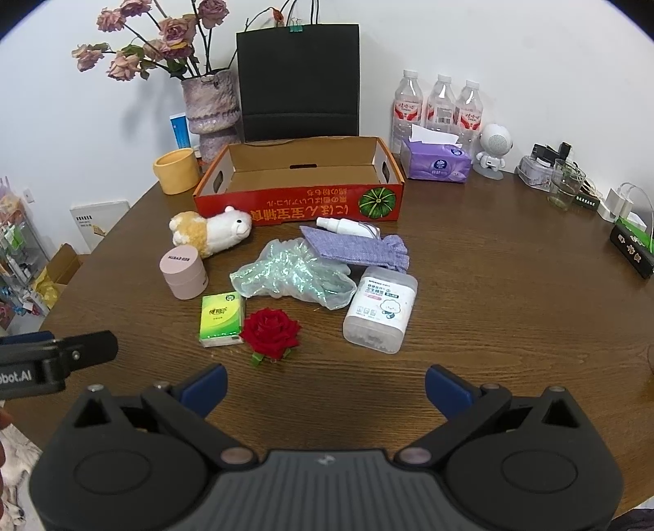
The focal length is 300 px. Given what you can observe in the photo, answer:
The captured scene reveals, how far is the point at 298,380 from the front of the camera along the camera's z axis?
30.0 centimetres

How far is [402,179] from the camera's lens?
1.421 feet

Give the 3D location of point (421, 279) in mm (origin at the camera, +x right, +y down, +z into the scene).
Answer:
(126, -21, 393)

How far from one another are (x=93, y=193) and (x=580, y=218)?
5.289ft

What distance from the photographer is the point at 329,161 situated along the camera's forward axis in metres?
0.62

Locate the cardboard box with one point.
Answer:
[299, 204]

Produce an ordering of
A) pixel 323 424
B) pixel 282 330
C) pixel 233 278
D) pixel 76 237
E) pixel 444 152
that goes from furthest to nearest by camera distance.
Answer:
pixel 76 237 > pixel 444 152 > pixel 233 278 > pixel 282 330 > pixel 323 424

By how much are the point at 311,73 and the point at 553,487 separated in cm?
65.8

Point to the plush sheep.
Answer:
[213, 230]

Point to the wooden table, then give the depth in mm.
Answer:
[511,265], 412 mm

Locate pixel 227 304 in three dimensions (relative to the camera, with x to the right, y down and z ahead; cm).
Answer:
(-11.6, 1.1, 34.2)

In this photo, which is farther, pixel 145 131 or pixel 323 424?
pixel 145 131

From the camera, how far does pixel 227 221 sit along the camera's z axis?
0.41 m

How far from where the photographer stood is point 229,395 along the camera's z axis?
0.29 metres

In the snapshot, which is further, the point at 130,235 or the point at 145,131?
the point at 145,131

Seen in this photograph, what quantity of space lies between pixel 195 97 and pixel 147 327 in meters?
0.52

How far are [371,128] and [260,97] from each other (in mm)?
284

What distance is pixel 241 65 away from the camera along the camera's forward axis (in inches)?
18.85

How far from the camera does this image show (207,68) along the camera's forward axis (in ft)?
1.59

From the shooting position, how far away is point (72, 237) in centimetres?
109.1
